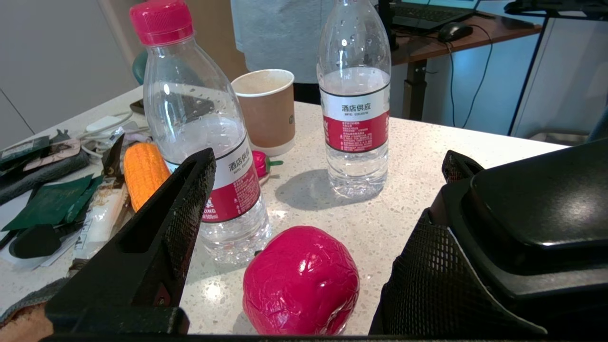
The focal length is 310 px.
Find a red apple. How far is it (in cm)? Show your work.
Location: (301, 280)
Endpoints: (243, 280), (359, 280)
Apparent span = 359 − 243 = 116 px
Actual span ≈ 7.6 cm
Depth = focal length × actual span / apparent span = 310 × 7.6 / 116 = 20.3 cm
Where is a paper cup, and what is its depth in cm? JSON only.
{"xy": [266, 111], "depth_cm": 36.9}
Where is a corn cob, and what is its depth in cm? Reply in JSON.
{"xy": [143, 173], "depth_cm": 33.7}
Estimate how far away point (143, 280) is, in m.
0.075
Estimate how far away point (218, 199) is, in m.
0.227
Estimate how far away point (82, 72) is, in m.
1.486
